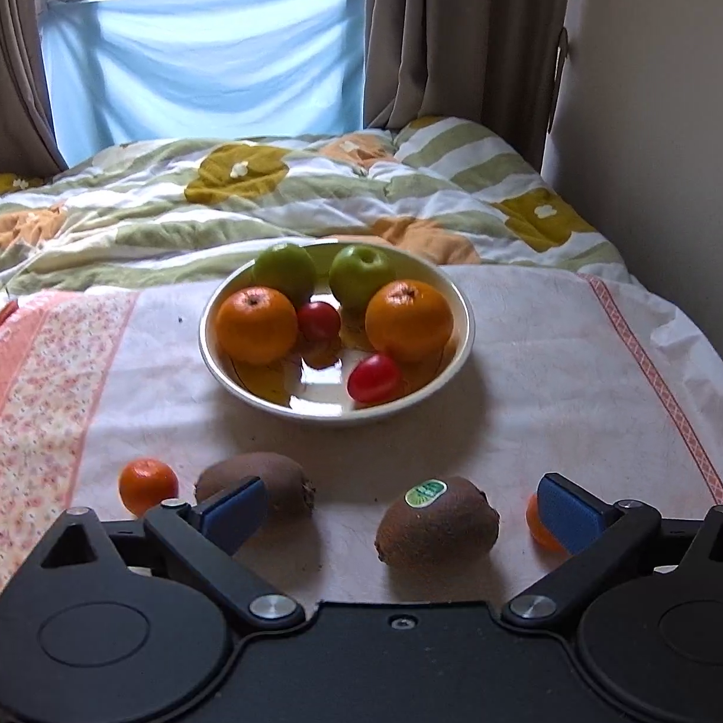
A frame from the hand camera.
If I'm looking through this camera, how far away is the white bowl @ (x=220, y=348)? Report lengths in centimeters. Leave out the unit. 30
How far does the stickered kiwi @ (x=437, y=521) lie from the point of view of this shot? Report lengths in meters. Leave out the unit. 0.21
